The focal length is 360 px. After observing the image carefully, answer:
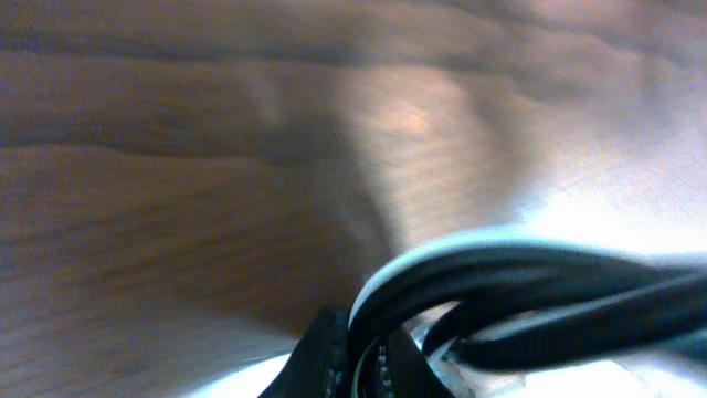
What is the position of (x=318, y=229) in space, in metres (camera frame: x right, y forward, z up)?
(-0.009, 0.090, -0.007)

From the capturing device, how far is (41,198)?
63mm

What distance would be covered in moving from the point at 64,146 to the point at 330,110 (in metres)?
0.052

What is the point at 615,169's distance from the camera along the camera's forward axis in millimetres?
149

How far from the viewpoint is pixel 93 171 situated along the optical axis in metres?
0.066

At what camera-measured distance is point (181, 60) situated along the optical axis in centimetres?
6.8

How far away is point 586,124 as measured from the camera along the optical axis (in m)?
0.132

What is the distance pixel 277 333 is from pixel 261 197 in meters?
0.036

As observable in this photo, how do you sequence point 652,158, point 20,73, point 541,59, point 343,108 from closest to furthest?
point 20,73, point 343,108, point 541,59, point 652,158

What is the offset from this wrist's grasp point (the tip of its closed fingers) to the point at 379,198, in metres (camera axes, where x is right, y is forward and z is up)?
(0.007, 0.001, 0.034)

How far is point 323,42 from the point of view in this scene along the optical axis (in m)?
0.080

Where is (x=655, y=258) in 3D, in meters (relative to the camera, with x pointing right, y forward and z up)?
(0.157, 0.186, -0.031)

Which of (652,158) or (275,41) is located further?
(652,158)

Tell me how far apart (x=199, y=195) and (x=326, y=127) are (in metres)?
0.032

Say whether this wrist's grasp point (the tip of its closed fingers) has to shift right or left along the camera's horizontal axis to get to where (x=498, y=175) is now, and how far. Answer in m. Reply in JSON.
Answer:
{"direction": "right", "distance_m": 0.047}

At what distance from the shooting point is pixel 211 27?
69 millimetres

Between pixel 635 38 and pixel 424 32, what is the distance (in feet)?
0.328

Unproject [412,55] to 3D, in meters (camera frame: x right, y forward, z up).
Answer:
(0.014, 0.092, 0.037)

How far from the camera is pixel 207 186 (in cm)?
7.6

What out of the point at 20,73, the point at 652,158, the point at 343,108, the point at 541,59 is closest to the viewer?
the point at 20,73

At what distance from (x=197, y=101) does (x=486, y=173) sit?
0.085 metres

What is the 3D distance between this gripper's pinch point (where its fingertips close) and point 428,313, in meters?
0.026

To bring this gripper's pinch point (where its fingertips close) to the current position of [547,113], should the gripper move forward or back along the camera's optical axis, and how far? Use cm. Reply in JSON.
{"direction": "forward", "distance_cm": 2.6}

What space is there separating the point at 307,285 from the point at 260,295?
0.012 meters

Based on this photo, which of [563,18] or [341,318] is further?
[563,18]

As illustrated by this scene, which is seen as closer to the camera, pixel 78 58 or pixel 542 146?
pixel 78 58

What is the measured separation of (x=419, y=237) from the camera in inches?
4.18
